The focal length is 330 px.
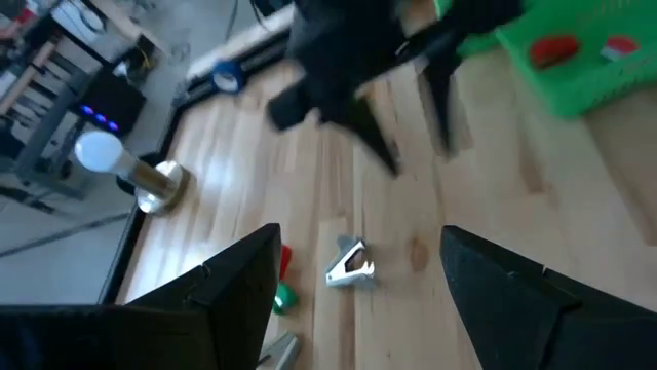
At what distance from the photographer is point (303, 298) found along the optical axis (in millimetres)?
340

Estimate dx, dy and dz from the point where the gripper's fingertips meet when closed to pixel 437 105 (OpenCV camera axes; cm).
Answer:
(6.4, -7.6, 12.0)

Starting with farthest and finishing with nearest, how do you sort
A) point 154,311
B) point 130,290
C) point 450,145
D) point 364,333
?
point 130,290 > point 364,333 > point 450,145 > point 154,311

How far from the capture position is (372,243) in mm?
331

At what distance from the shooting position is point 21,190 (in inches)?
126.84

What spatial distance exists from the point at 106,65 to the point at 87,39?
333mm

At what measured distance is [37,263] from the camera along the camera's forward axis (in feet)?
9.596

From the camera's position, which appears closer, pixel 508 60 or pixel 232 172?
pixel 508 60

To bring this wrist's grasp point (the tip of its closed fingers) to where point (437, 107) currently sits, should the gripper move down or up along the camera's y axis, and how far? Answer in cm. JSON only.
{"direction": "up", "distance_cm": 7.5}

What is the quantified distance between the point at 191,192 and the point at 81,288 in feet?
8.240

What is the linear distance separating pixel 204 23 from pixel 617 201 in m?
4.320

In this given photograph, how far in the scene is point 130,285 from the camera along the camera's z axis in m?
0.506

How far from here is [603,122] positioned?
27.5 centimetres

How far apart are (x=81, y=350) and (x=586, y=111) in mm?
363

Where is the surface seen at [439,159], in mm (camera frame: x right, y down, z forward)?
(111, -29, 338)

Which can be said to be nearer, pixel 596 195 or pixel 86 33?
pixel 596 195

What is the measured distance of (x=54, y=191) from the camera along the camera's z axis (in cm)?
316.8

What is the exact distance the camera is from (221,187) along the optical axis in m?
0.512

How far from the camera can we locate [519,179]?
0.287 m

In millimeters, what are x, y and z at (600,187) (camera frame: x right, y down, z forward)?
(207, 0, 252)

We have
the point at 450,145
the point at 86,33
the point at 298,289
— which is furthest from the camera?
the point at 86,33

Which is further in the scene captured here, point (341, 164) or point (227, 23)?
point (227, 23)

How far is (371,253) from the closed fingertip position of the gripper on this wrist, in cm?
22.3

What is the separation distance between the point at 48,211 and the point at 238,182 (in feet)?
13.246

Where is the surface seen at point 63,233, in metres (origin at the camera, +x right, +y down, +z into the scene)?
(-2.451, 0.419, 3.010)

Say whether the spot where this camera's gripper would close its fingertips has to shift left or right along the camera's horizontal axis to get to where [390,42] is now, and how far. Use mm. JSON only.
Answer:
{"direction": "right", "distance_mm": 28}

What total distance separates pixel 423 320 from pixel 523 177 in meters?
0.149
